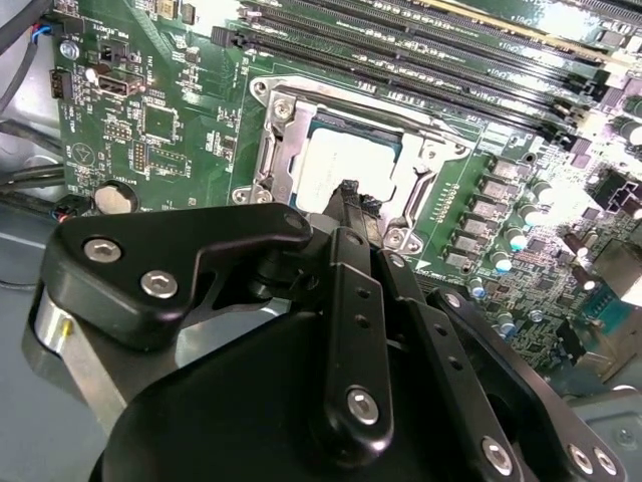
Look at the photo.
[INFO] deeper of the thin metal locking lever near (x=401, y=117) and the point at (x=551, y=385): The point at (x=551, y=385).
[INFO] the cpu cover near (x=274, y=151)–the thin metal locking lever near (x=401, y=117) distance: 6.0 cm.
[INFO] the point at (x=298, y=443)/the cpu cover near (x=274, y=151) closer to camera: The point at (x=298, y=443).
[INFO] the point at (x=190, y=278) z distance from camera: 7.6 cm.
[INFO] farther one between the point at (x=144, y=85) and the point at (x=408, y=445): The point at (x=144, y=85).
